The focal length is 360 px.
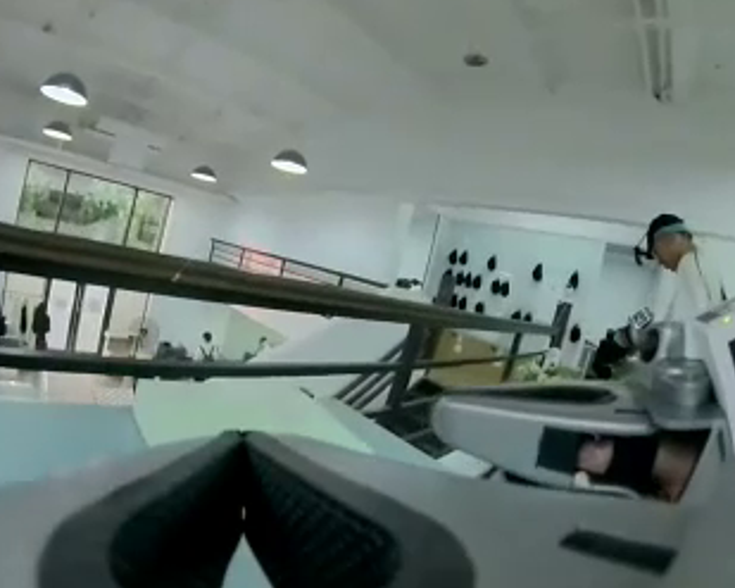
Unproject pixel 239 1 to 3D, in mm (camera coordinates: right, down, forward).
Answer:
(-1076, -2999, 2808)

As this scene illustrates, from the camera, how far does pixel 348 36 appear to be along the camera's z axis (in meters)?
3.436

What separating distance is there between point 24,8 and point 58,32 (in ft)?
1.940

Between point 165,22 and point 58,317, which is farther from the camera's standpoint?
point 58,317

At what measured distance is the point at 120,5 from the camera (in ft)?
8.430

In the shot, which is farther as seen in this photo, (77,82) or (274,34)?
(274,34)

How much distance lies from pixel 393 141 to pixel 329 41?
1.729 meters

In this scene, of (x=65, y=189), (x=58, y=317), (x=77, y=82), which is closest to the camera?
(x=77, y=82)

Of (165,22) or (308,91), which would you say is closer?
(165,22)

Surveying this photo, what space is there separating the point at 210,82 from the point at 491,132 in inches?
152.01

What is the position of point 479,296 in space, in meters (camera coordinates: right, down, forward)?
(1.767, 0.049, 5.973)

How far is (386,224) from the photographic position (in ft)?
17.516

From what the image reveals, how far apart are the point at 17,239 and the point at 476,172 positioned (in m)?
4.541

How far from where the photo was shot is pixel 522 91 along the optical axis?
4.036m

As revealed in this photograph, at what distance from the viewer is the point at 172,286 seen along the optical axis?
1.937 feet

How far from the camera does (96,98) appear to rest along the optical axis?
4365 mm

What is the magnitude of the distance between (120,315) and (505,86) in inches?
312.76

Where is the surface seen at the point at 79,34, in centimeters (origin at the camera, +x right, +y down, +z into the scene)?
(-341.0, -340.3, 284.9)

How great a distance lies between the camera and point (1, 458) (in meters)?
0.255

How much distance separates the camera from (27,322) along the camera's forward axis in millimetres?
4872

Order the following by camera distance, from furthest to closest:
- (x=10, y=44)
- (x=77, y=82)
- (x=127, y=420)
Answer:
(x=10, y=44) → (x=77, y=82) → (x=127, y=420)

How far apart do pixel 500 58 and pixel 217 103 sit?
13.530 ft

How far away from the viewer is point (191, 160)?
19.837 ft
